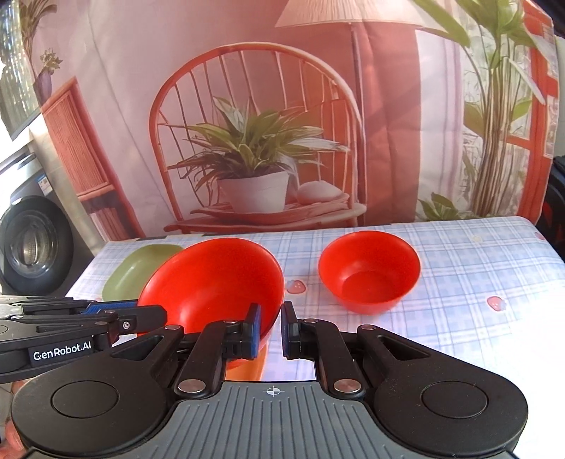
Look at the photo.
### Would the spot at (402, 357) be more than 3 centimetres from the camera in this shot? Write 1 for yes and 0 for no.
1

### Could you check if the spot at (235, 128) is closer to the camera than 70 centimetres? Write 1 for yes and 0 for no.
1

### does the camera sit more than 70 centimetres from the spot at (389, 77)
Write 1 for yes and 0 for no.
0

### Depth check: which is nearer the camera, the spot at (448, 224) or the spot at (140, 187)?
the spot at (448, 224)

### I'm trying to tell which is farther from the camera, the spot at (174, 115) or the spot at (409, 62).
the spot at (174, 115)

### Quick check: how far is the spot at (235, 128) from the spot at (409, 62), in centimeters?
approx. 33.9 centimetres

